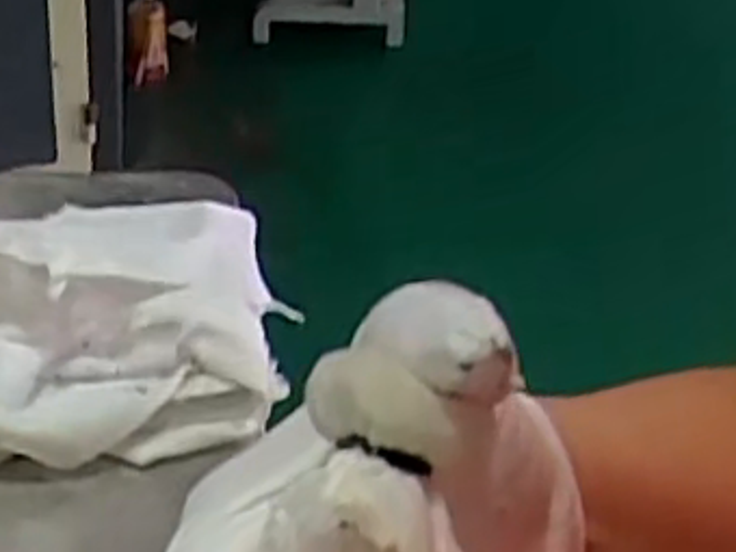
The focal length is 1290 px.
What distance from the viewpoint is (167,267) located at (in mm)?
526

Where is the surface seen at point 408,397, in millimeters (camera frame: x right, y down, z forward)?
(6, 20, 213)

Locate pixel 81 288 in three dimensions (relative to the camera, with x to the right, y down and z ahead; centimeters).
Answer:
(-10.3, 0.5, 45.6)

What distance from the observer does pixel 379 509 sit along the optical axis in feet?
0.668

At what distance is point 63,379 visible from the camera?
1.543 feet

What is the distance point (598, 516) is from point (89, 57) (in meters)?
1.555

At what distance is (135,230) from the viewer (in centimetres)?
54.4

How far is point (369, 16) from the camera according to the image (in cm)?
239.5

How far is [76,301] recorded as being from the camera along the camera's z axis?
458 millimetres

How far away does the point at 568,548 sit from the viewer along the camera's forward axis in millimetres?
300

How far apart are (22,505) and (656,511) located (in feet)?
0.739

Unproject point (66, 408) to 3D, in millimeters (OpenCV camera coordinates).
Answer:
(-111, 48, 465)

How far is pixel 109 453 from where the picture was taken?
47.0 centimetres

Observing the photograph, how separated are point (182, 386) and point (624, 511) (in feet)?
0.634

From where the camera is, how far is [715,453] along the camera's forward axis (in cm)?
39.6
